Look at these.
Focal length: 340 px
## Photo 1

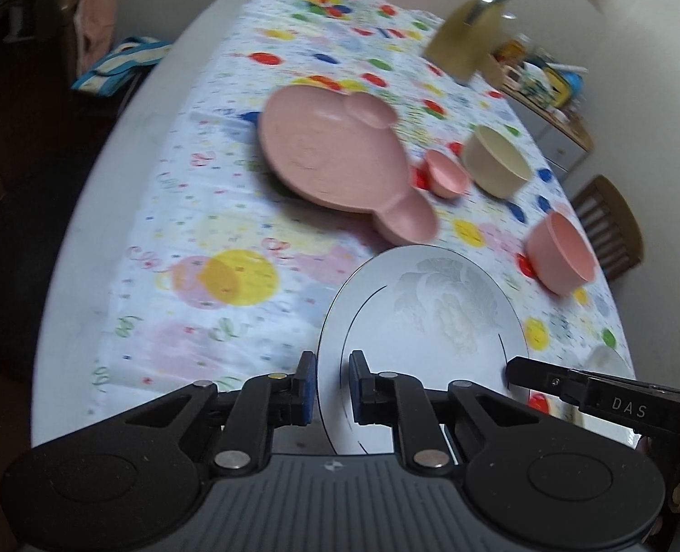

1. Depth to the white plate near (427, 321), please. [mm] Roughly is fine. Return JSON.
{"result_mm": 186}
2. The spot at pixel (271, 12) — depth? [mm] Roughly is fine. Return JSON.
{"result_mm": 490}
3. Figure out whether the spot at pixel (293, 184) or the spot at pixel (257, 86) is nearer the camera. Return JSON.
{"result": "spot at pixel (293, 184)"}
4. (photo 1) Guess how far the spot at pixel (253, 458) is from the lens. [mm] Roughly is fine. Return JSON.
{"result_mm": 59}
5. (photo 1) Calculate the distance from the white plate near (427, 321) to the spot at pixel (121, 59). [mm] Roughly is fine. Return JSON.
{"result_mm": 981}
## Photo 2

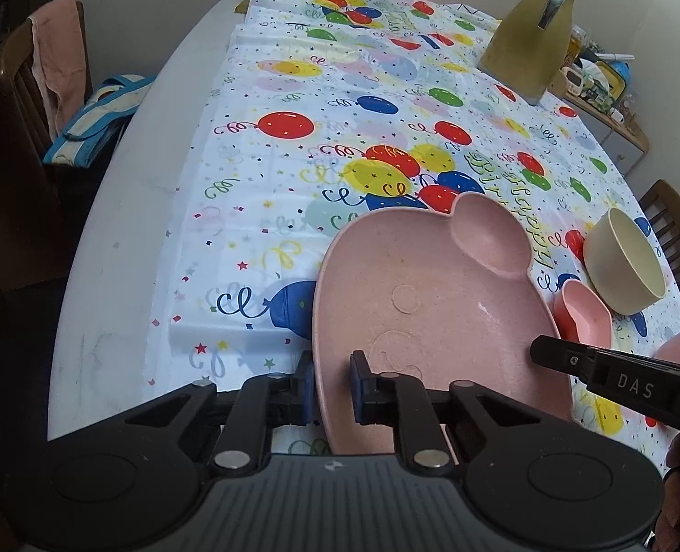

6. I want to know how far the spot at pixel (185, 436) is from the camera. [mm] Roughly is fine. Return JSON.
{"result_mm": 64}
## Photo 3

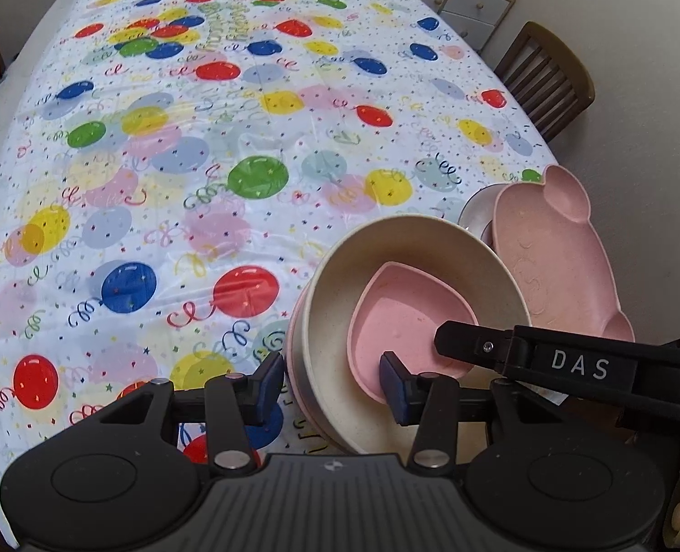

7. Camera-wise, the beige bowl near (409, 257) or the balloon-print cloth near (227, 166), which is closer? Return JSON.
{"result": "beige bowl"}
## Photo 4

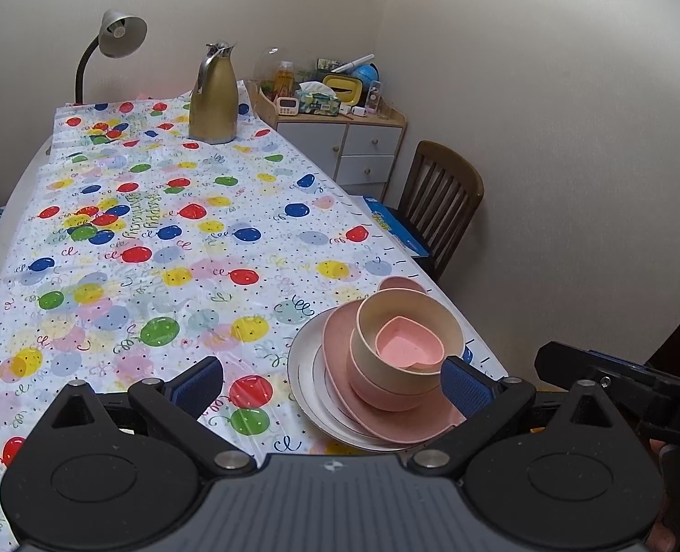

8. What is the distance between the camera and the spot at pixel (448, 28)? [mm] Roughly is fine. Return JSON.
{"result_mm": 986}
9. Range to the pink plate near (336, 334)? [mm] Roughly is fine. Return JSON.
{"result_mm": 394}
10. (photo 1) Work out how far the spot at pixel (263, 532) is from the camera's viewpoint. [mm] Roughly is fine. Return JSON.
{"result_mm": 41}
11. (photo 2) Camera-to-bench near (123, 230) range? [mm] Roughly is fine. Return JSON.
{"result_mm": 180}
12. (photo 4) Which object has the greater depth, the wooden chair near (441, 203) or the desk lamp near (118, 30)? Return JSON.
{"result": "wooden chair"}
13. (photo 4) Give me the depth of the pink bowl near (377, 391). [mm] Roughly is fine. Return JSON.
{"result_mm": 309}
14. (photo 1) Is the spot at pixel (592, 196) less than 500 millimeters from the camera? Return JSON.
{"result": false}
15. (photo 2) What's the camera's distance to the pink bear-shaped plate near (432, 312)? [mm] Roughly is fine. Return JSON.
{"result_mm": 193}
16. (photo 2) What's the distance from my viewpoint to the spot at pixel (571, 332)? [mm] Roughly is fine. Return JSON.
{"result_mm": 210}
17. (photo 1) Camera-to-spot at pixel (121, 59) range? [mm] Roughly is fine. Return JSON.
{"result_mm": 628}
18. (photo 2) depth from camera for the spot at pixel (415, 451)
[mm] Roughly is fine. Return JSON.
{"result_mm": 61}
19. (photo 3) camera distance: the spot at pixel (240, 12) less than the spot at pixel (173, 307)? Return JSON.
{"result": false}
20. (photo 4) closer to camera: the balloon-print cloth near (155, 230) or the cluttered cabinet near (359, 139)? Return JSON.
{"result": "balloon-print cloth"}
